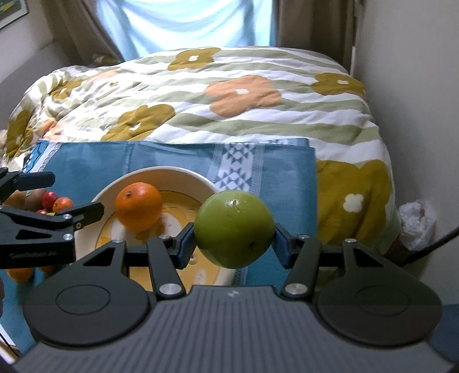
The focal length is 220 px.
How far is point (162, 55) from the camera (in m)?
1.07
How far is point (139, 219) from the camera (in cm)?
20.9
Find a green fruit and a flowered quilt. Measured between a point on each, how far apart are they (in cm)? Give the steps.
Green fruit: at (235, 228), depth: about 11.0 cm
Flowered quilt: at (251, 93), depth: about 73.3 cm
Offset in the image plane: about 33.1 cm
Depth offset = 73.3 - 11.0 = 62.3 cm
Distance = sqrt(offset in the image plane^2 + depth offset^2) = sqrt(33.1^2 + 62.3^2) = 70.5 cm
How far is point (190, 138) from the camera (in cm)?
62.8
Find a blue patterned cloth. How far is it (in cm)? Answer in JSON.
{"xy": [278, 172], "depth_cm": 27.1}
